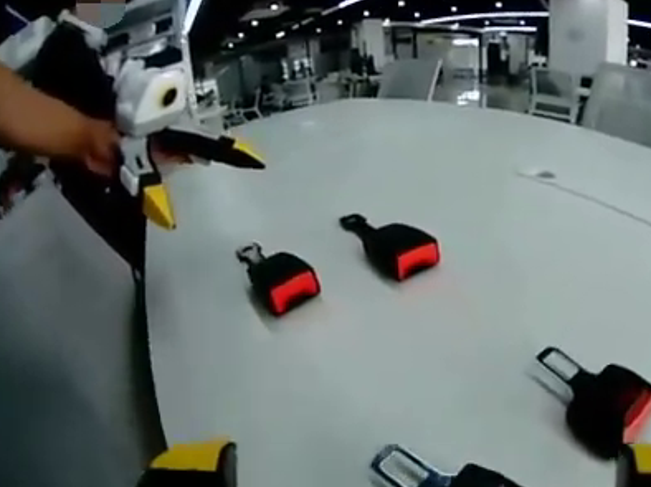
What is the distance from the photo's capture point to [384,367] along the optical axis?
22.5cm

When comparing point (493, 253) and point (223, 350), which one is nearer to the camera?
point (223, 350)

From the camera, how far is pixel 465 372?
20.6cm

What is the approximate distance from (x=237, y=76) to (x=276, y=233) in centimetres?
649.4

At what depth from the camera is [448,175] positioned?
0.536 m

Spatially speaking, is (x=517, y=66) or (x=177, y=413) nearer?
(x=177, y=413)

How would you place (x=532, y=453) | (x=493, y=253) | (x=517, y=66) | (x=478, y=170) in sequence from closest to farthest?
(x=532, y=453) < (x=493, y=253) < (x=478, y=170) < (x=517, y=66)

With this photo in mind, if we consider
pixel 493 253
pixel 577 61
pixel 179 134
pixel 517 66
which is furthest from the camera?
pixel 517 66

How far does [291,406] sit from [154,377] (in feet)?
0.452

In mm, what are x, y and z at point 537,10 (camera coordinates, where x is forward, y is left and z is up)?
(4271, -3260, 4315)

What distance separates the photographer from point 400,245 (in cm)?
30.4

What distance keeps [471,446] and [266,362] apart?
15.9cm

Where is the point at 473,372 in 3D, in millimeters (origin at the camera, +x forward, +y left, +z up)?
(203, -96, -85)

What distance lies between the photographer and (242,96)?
5856 millimetres

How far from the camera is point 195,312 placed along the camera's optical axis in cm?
33.1

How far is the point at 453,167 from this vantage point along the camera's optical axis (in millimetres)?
568

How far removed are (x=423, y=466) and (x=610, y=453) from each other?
0.109m

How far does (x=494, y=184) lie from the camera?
0.482 meters

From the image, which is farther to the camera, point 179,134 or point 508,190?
point 508,190

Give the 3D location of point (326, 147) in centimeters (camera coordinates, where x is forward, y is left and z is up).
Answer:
(83.0, 0.5, 23.2)

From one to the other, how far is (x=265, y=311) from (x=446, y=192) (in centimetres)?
30.9

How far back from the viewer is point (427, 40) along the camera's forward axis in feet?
18.715

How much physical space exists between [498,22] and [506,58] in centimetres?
83.8
